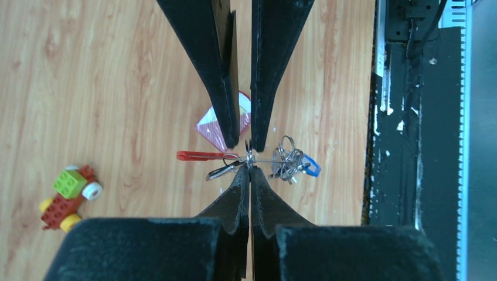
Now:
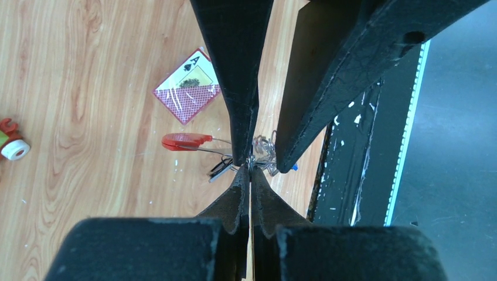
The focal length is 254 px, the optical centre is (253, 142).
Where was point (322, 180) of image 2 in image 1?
[372, 195]
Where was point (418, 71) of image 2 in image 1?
[463, 64]
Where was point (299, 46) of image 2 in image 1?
moved
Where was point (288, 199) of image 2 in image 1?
[336, 217]
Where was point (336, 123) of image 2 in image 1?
[377, 134]
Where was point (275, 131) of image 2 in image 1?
[312, 149]
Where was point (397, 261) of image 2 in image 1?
on the gripper
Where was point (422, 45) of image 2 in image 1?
[462, 38]
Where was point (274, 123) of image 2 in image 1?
[310, 142]
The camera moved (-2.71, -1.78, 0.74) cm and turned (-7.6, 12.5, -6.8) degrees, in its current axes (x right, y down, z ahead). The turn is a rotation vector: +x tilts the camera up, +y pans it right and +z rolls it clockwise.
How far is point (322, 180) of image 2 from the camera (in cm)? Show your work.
Same point in image 1: (372, 195)
Lens distortion: small
Corrected for the turn = (372, 195) rotated by (7.6, -12.5, 6.8) degrees = (304, 167)
Disparity in x = 304 - 322 = -18 px
Pixels from centre = 304 - 253 = 51 px
Depth = (focal length * move right - pixels from centre * move ahead) / disparity = (254 * (-2.71) - 51 * 0.74) / (-18) = (-688.34 - 37.74) / (-18) = -726.08 / (-18) = 40.3 cm
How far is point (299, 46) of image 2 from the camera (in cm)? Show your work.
Same point in image 1: it moved, so can't triangulate
Estimated depth: about 10.5 cm
